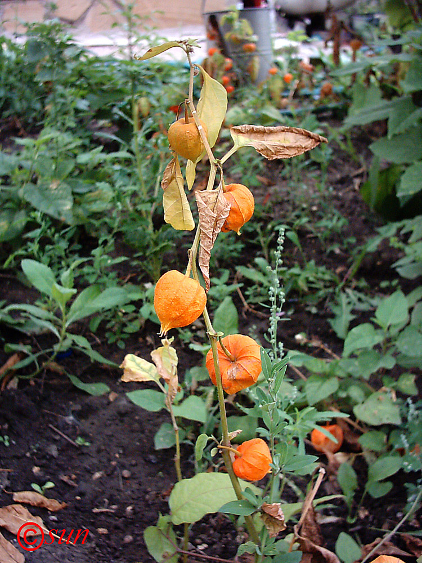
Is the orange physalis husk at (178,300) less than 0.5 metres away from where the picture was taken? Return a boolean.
false
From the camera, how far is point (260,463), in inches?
I'd estimate 30.4 inches.
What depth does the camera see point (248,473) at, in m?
Roughly 0.778 metres.
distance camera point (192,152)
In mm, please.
Depth: 706 millimetres.
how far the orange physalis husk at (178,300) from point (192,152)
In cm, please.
I'd say 13.8 centimetres.
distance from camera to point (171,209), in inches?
Roughly 29.1 inches.
